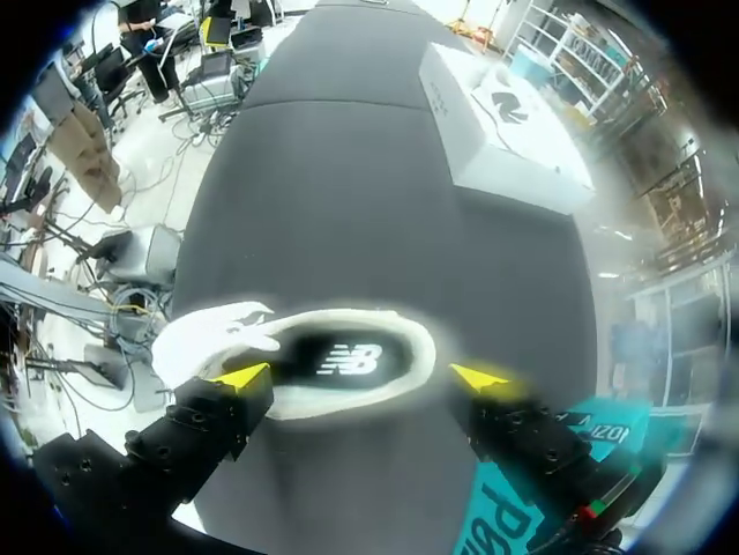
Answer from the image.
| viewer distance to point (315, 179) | 30.8cm |
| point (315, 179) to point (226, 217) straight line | 13.1cm |
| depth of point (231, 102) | 120.4cm |
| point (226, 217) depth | 28.2cm |
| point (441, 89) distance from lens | 32.5cm |
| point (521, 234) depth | 32.4cm |
